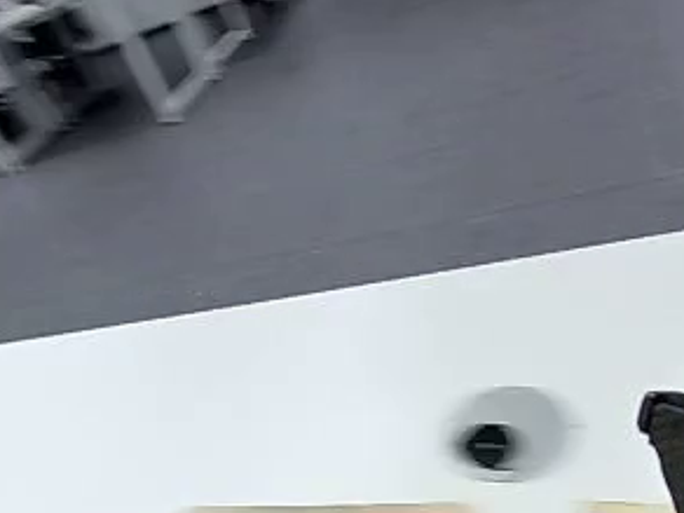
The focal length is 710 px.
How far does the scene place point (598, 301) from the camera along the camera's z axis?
0.387 meters

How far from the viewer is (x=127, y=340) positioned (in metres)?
0.524

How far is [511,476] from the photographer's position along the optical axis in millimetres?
305

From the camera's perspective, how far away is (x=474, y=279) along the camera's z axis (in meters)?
0.442

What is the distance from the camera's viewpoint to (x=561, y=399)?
1.102 ft
